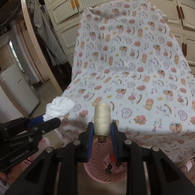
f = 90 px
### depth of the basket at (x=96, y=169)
About 37.8 cm.

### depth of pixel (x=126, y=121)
About 21.7 cm.

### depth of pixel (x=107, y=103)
About 28.8 cm.

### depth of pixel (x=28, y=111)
About 113.7 cm.

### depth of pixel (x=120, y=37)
About 37.8 cm.

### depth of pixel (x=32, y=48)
About 153.9 cm.

